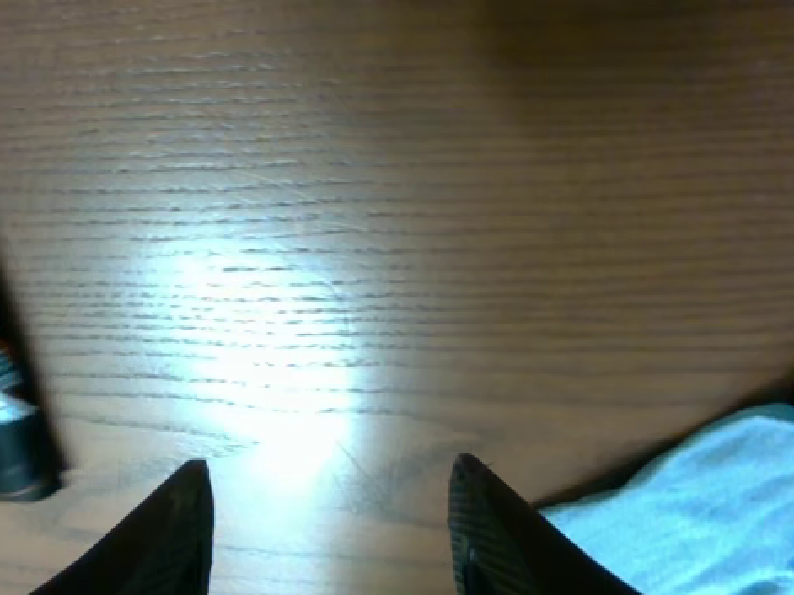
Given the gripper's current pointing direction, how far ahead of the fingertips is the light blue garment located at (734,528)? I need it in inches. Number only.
3.6
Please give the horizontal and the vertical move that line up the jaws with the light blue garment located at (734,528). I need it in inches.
6.5 right / 4.1 down
